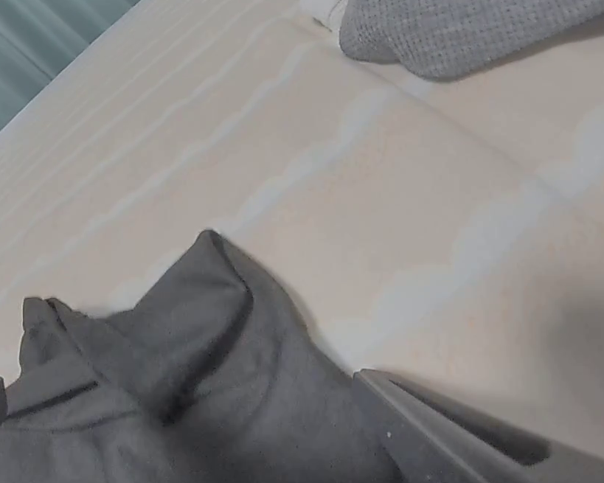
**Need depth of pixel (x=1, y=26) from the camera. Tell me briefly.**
About 0.89 m from the camera.

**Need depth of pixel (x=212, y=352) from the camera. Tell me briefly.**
About 0.13 m from the camera.

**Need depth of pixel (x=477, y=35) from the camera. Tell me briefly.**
About 0.14 m from the camera.

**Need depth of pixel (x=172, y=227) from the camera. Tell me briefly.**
About 0.19 m from the camera.

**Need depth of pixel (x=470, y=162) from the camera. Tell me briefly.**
About 0.13 m from the camera.

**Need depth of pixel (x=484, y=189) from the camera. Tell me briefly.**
About 0.12 m from the camera.

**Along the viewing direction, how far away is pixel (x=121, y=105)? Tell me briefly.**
0.34 m or so.

